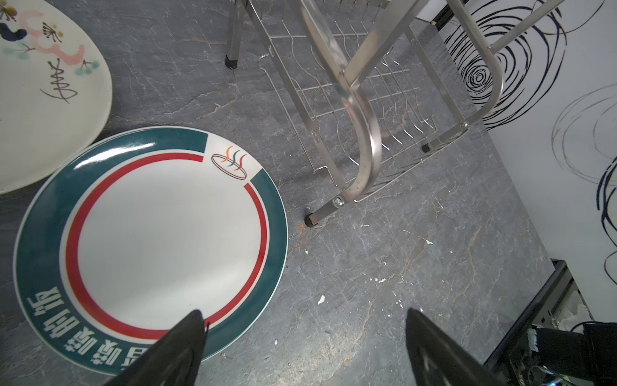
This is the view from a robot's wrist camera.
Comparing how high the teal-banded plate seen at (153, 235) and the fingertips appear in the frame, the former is higher.
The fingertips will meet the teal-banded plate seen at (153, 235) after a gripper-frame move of 14.2 cm to the left, 3.4 cm down and 10.7 cm forward.
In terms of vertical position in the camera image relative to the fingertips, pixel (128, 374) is further down.
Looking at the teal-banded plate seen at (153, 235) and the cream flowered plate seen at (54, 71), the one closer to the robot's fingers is the teal-banded plate.
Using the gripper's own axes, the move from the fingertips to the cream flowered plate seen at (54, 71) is 23.1 cm to the left, 9.5 cm up and 16.9 cm forward.
